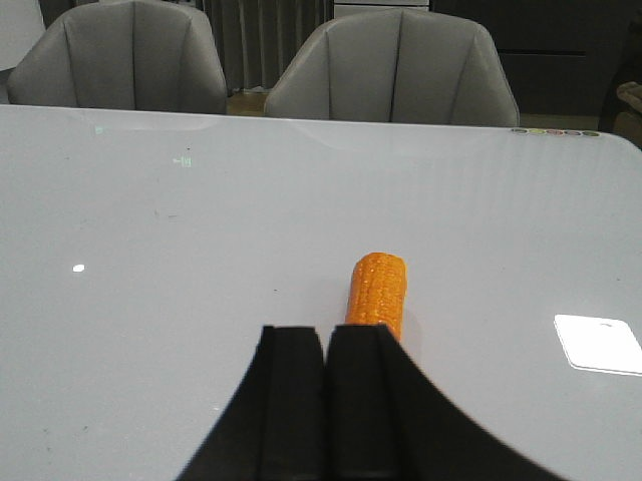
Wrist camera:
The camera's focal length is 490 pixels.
Query: Is pixel (28, 334) or is pixel (609, 447) the farther one from the camera?
Result: pixel (28, 334)
Query: Could you check which is nearer to the camera, pixel (185, 85) or pixel (243, 317)?
Result: pixel (243, 317)
Query: which one closer to camera, pixel (104, 113) or pixel (462, 201)?
Result: pixel (462, 201)
Query: What is the depth value of pixel (254, 131)? [cm]
Result: 80.7 centimetres
Query: Please compute the straight-line distance between pixel (254, 131) and pixel (609, 447). [cm]
Result: 65.1 centimetres
Query: How far is pixel (243, 317) from pixel (185, 85)? [cm]
Result: 86.2 centimetres
